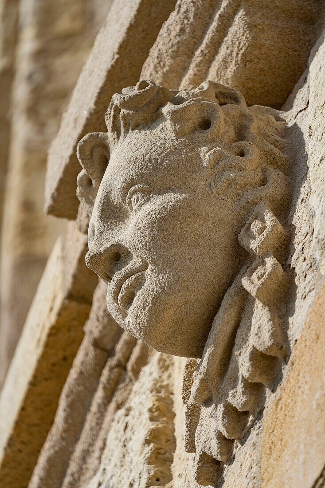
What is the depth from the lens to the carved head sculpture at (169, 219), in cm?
247.0
